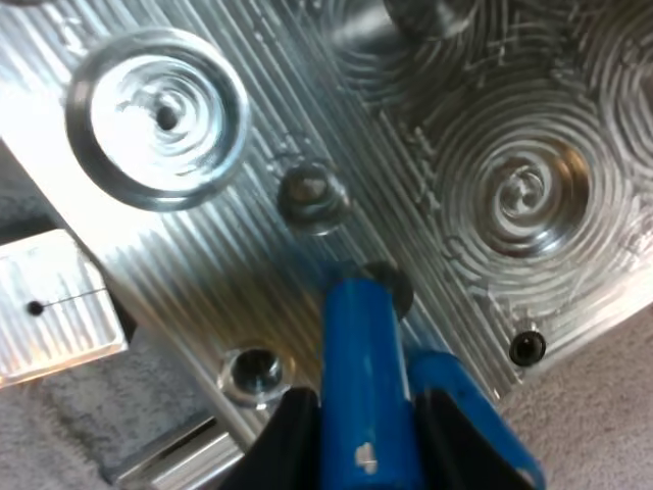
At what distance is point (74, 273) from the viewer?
0.568 ft

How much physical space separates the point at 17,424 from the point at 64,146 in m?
0.119

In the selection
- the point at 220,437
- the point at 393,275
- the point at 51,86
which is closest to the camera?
the point at 51,86

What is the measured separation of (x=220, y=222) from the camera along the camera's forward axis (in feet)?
0.486

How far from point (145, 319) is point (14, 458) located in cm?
10.5

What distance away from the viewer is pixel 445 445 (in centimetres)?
8.5

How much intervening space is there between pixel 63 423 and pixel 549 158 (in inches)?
6.99

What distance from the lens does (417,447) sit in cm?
9.5

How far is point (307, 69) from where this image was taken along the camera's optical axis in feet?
0.468

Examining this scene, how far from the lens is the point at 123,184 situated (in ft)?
0.472

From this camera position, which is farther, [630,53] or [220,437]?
[220,437]

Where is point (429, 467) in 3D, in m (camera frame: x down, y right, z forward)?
(0.031, 0.014, 0.090)

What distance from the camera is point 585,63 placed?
153 mm

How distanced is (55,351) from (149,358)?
0.040 meters

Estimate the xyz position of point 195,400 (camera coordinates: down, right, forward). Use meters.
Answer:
(0.052, -0.049, 0.221)

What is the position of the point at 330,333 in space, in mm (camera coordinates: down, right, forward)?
(16, -1, 126)

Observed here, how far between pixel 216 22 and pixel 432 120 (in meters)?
0.054

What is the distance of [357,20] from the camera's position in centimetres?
14.1

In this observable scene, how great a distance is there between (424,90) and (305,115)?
0.096ft

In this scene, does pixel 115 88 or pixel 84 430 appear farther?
pixel 84 430

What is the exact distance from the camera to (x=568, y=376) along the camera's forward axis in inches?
9.59

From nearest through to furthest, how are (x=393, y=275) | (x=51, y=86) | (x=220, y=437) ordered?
(x=51, y=86), (x=393, y=275), (x=220, y=437)
